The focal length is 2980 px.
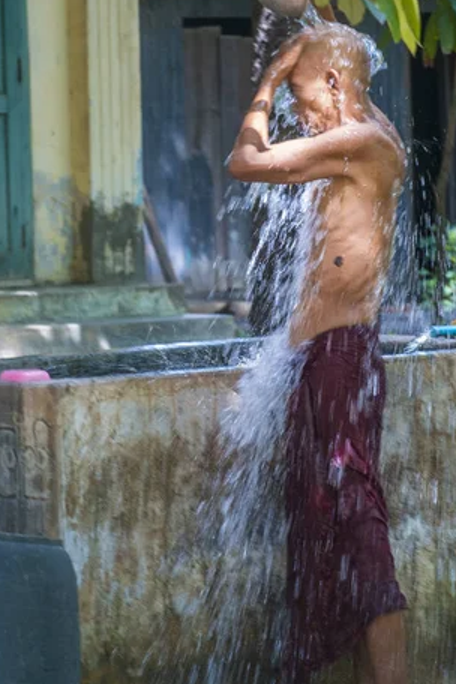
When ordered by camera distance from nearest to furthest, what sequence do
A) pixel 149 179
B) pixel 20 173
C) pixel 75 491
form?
pixel 75 491, pixel 20 173, pixel 149 179

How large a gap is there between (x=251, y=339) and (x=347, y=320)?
2.09m

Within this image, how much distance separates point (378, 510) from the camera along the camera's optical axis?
7.80 meters

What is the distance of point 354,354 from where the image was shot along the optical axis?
796cm

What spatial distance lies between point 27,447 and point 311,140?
3.85 ft

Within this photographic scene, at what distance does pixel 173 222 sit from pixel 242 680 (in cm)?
1476

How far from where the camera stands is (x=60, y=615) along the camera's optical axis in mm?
6596

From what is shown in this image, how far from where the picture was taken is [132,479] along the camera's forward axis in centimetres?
786

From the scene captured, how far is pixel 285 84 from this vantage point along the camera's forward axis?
9756 mm

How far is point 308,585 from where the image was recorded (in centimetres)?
791

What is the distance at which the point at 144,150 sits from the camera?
74.5 ft

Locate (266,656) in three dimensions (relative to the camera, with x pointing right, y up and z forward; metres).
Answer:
(0.11, -0.88, 8.31)

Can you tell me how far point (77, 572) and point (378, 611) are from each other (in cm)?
78

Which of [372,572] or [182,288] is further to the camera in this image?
[182,288]

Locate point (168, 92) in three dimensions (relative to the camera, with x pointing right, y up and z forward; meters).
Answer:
(-0.45, 1.91, 22.72)

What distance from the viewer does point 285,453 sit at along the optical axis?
26.5 ft

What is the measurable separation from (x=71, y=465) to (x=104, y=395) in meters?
0.20

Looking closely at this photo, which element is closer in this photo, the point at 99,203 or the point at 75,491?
the point at 75,491

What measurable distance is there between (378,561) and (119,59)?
7862 mm

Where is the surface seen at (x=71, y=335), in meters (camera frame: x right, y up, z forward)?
(-0.75, 0.03, 14.30)

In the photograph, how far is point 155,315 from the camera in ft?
50.3

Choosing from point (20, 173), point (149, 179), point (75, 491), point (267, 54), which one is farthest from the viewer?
point (149, 179)

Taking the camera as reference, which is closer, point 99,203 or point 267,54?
point 267,54
